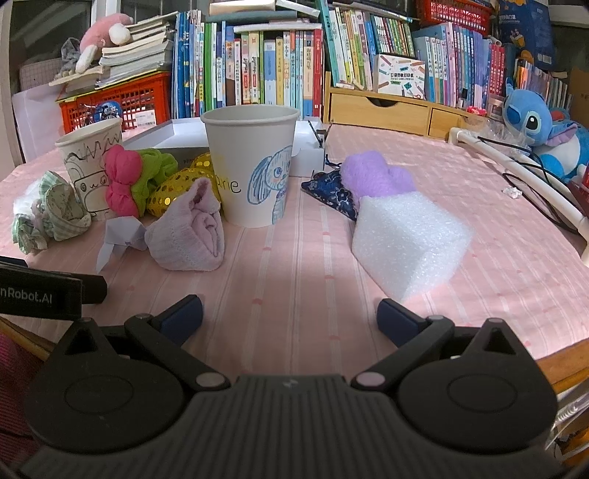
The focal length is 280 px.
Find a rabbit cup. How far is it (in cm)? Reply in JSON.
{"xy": [252, 166], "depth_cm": 18.7}
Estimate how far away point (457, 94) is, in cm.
52.7
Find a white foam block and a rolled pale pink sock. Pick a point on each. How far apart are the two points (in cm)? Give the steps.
White foam block: pixel (407, 238), depth ≈ 13.8 cm
Rolled pale pink sock: pixel (190, 230), depth ≈ 15.1 cm
Offset in the image plane ≈ 12.1 cm
Depth offset = 15.1 − 13.8 = 1.3 cm
Straight-line distance = √(offset in the image plane² + depth offset²) = √(12.1² + 1.3²) = 12.2 cm
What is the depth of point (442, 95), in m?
0.53
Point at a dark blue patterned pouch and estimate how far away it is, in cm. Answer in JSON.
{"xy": [331, 192], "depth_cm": 24.3}
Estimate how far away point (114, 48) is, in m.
0.44
